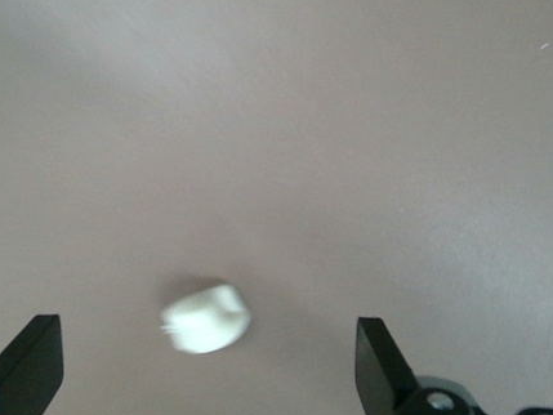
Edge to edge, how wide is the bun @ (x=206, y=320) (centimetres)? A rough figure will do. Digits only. 7
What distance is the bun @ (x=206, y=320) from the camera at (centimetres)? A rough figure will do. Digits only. 39
